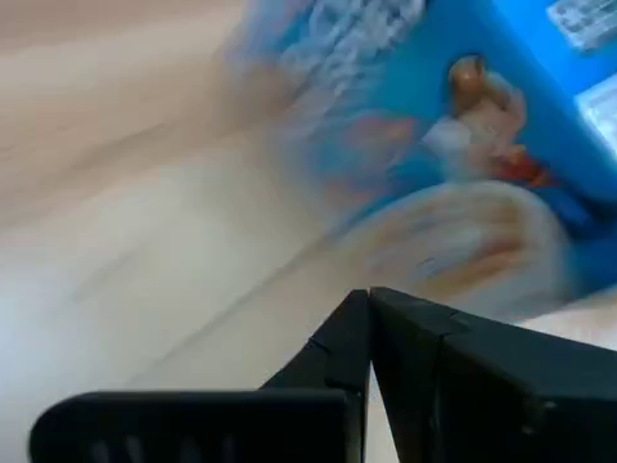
Relative to the camera, pixel (50, 342) sits at a depth of 10.7 cm.
Relative to the camera, pixel (411, 419) sits at a depth of 6.4 cm.
Relative to the camera, pixel (233, 28) sits at a depth of 17.5 cm.
Relative to the camera, pixel (72, 183) sits at a depth of 12.3 cm.
Relative to the camera, pixel (152, 333) sits at a depth of 11.9 cm.
Relative to the camera, pixel (79, 113) sits at a depth of 13.1 cm.
The estimated depth of pixel (253, 193) from the camera is 14.9 cm.
Measured in 3D, the distance from pixel (253, 193) to pixel (152, 333) is 5.7 cm.
